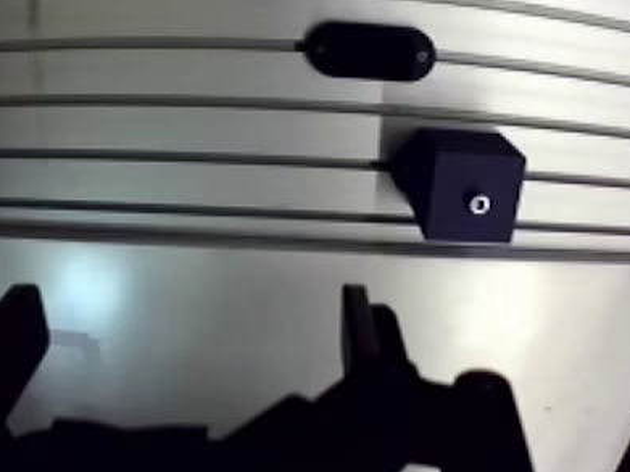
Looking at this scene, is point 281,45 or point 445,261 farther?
point 445,261

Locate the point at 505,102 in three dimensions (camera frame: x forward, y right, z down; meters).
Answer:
(0.511, 0.165, -0.116)

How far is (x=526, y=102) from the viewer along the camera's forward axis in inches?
20.12

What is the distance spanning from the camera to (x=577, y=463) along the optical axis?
687 mm

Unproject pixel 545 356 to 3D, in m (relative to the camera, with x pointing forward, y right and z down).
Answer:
(0.618, 0.245, 0.129)

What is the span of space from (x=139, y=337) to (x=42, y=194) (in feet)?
0.562

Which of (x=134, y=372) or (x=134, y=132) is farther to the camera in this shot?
(x=134, y=372)

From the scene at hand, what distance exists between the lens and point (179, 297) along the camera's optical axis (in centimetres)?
57.4

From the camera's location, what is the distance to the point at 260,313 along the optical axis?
0.586 m

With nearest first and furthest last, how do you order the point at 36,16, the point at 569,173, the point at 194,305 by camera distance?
the point at 36,16
the point at 569,173
the point at 194,305

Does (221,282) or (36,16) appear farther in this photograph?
(221,282)

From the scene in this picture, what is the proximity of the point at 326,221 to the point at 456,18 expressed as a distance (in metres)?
0.213

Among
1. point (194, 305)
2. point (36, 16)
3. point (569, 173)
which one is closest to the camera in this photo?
point (36, 16)

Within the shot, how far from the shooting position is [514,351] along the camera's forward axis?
0.614 m

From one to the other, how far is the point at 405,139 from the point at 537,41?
14.6 cm

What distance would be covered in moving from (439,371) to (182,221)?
0.300 meters

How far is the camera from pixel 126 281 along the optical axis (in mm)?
563

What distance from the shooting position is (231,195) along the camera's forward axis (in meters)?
0.541

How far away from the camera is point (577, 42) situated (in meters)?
0.488

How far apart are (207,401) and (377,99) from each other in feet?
1.176

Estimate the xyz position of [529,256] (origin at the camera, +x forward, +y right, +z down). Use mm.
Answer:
(572, 207, 21)

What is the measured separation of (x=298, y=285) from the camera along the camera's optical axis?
1.882 ft

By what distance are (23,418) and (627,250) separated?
0.692 meters
